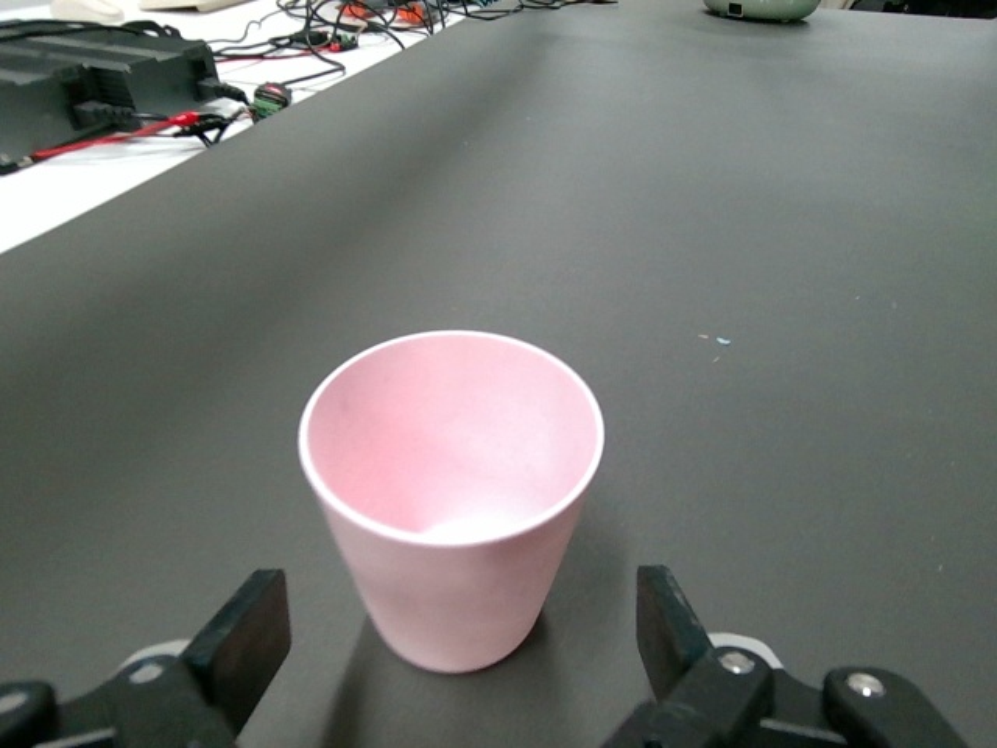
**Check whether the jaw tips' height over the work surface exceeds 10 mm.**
Yes

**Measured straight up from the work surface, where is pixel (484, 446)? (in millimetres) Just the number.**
46

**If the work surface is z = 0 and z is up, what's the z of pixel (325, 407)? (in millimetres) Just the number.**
80

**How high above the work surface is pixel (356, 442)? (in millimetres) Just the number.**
63

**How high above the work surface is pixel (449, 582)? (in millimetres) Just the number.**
69

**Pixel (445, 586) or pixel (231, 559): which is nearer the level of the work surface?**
pixel (231, 559)

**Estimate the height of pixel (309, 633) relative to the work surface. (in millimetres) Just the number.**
0

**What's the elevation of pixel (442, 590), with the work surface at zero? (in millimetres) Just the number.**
65

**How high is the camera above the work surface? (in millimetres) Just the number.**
185

